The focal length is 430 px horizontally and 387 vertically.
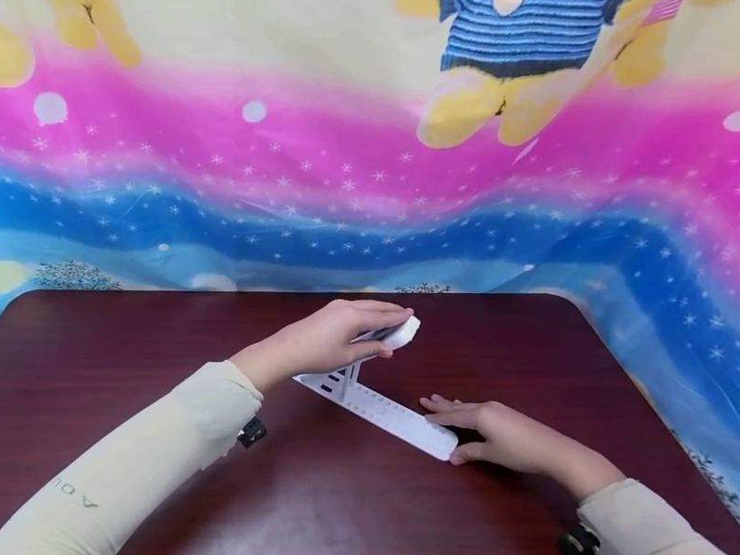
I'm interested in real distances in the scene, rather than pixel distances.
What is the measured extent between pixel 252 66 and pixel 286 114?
70 mm

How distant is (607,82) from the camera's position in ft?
1.91

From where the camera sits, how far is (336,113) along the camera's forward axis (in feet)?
1.61

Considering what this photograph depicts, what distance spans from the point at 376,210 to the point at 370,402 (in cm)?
29.7

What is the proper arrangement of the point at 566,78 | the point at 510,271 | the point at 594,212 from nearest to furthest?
the point at 566,78 → the point at 594,212 → the point at 510,271

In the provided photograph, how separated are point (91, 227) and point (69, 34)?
275mm

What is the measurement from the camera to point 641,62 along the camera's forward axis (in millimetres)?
570

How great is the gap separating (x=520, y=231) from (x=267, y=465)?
1.797ft

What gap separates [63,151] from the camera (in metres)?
0.48

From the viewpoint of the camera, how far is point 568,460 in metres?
0.50

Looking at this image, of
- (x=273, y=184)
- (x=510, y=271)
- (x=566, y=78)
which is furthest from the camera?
(x=510, y=271)

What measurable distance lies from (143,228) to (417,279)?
0.48 metres

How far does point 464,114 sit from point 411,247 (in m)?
0.26

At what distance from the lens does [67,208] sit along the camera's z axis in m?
0.53

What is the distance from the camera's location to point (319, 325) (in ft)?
1.44

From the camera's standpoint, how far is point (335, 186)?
56.9 cm

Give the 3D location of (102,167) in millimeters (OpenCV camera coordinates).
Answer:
(-354, -164, 522)

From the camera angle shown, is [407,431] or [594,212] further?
[594,212]

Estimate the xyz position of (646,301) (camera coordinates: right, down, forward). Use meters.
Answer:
(0.403, 0.039, 0.744)

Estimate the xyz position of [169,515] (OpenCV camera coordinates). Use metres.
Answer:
(-0.221, 0.296, 0.460)

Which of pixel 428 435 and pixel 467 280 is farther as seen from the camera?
pixel 467 280

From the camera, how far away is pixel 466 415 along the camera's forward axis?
22.58 inches
